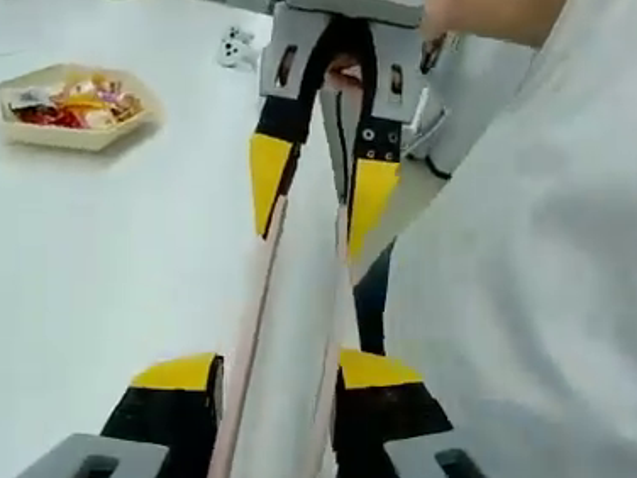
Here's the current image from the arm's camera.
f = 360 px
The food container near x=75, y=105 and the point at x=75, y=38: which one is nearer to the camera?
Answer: the food container near x=75, y=105
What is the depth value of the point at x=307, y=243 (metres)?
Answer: 0.328 metres
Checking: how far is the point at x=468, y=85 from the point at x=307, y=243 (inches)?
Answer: 102.3 inches
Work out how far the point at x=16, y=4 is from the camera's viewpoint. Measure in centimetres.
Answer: 63.4 centimetres
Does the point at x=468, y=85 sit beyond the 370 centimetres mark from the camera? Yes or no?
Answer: no
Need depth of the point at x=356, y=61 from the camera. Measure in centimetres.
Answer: 20.5 centimetres
